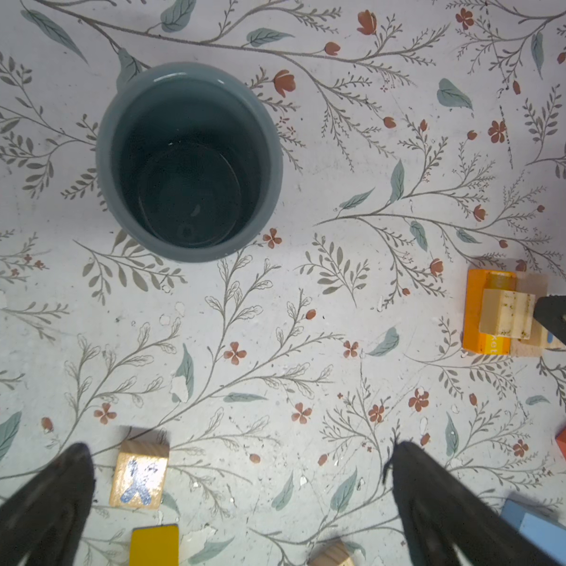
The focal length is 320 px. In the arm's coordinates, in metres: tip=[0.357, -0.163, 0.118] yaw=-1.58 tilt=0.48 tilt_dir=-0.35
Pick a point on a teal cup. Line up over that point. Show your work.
Teal cup: at (187, 162)
Where the gripper would land: (213, 359)
Gap right in the picture ≈ -0.015 m
Gap up in the picture ≈ 0.118 m
Picture right, in the arm's axes = (cos(yaw), sin(yaw)) = (cos(-1.58), sin(-1.58)) = (-0.009, -1.000)
Picture up, in the arm's axes = (-sin(yaw), cos(yaw)) = (1.000, -0.009)
Move = gap right × picture right + gap up × picture up = -0.015 × (-0.009, -1.000) + 0.118 × (1.000, -0.009) = (0.118, 0.014) m
Target = tip + move = (0.357, -0.163) + (0.118, 0.014) = (0.475, -0.149) m
Distance to move = √(0.118² + 0.014²) = 0.119 m
Lined up before moving (within 0.02 m)? 0.119 ≥ 0.02, so no
